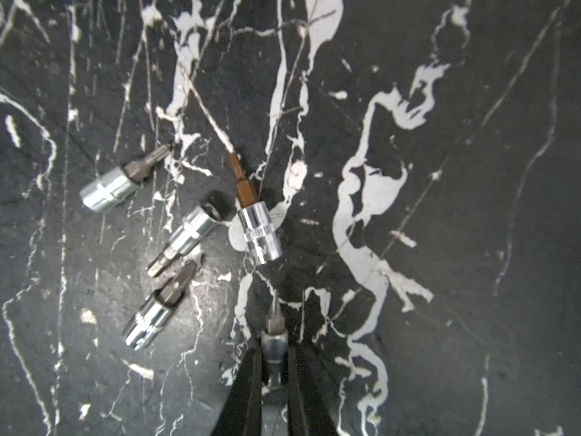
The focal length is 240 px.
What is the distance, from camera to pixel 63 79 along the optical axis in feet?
0.286

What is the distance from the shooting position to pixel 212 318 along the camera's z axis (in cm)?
9.9

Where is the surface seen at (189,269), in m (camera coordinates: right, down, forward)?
(-0.040, 0.019, 0.092)

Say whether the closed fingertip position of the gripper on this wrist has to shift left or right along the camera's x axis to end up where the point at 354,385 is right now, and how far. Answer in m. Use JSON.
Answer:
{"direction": "right", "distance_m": 0.032}

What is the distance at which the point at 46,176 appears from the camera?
0.298 ft

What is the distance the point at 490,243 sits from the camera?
0.098m

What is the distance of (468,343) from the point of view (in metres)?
0.102

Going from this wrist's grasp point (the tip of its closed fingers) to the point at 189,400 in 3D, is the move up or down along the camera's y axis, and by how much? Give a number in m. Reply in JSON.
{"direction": "down", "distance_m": 0.023}

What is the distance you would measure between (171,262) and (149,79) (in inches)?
2.55

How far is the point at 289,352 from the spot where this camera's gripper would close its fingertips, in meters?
0.006

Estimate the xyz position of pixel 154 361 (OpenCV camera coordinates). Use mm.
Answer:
(-59, 58, 101)

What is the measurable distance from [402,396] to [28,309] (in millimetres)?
163

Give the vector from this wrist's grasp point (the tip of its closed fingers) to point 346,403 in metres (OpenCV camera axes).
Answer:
(0.029, 0.022, 0.010)

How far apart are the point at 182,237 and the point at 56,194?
57 mm

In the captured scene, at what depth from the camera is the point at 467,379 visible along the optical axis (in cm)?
10.4

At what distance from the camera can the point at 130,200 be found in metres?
0.093

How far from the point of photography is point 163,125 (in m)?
0.090

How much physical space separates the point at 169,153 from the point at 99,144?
0.092 ft

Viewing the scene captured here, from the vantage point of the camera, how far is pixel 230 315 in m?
0.099

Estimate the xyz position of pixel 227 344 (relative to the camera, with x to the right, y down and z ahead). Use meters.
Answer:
(-0.027, 0.050, 0.100)

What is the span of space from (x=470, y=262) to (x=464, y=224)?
1.4 centimetres
